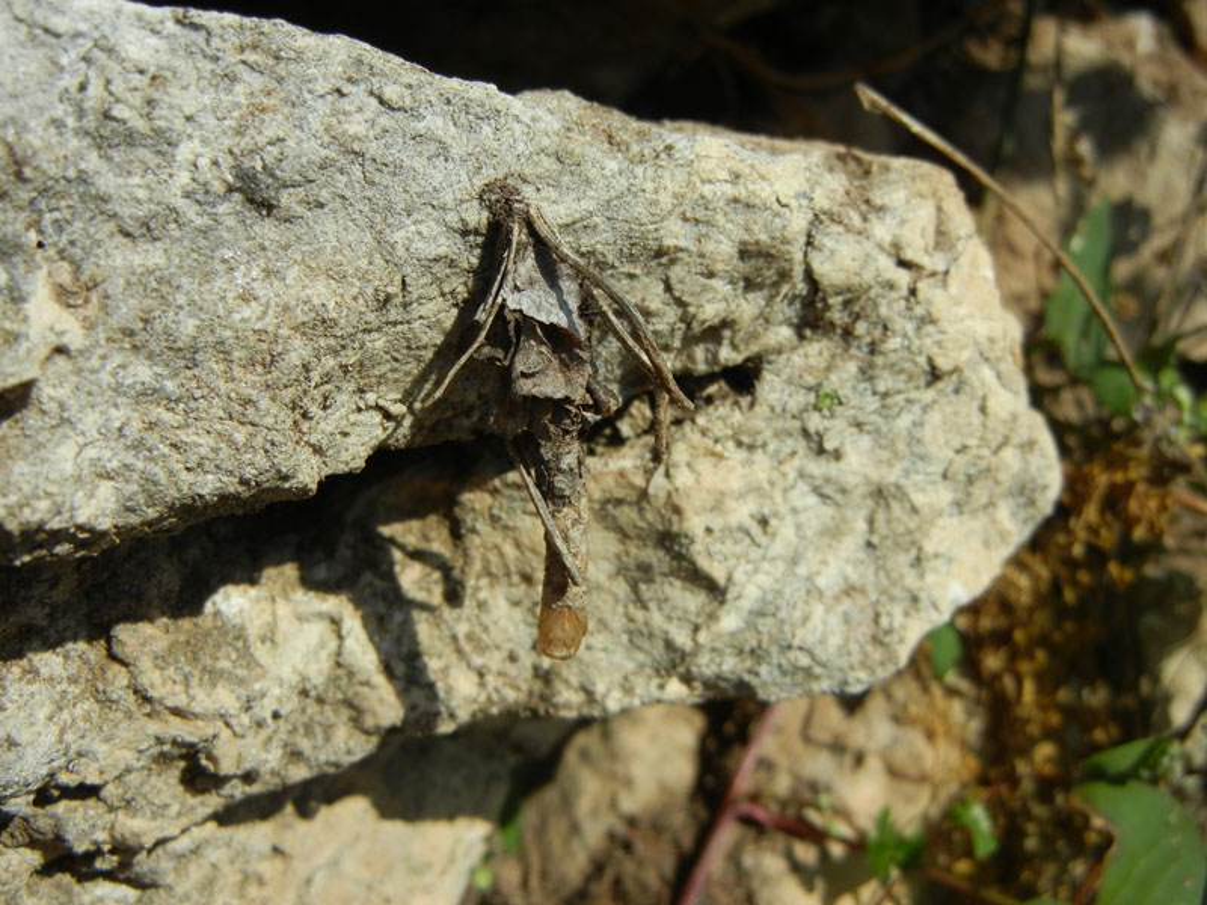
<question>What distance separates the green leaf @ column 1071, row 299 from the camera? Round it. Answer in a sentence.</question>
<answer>The range from the camera to the green leaf @ column 1071, row 299 is 9 centimetres.</answer>
